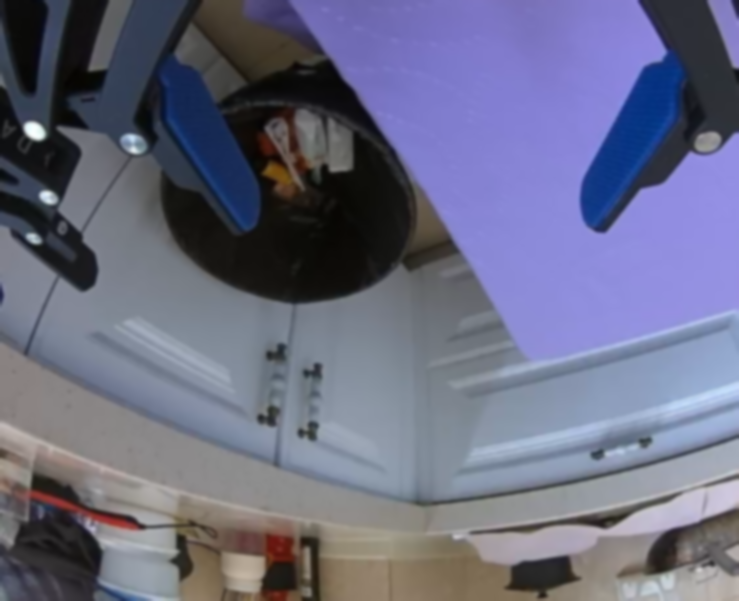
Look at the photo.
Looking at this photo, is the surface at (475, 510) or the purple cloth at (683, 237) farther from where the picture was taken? Checking the surface at (475, 510) against the purple cloth at (683, 237), the farther from the camera turns out to be the surface at (475, 510).
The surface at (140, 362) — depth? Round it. The distance between the camera and the surface at (140, 362) comes out to 38 cm.
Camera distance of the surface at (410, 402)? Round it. The distance from the camera to the surface at (410, 402) is 87 cm.
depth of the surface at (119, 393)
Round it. The depth at the surface at (119, 393) is 34 cm.
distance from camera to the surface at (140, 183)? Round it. The distance between the lens and the surface at (140, 183) is 43 cm.
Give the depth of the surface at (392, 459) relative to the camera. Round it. The depth of the surface at (392, 459) is 73 cm.
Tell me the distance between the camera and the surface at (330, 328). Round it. Looking through the camera, the surface at (330, 328) is about 70 cm away.
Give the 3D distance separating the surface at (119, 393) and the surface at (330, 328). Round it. The actual distance between the surface at (119, 393) and the surface at (330, 328) is close to 40 cm.
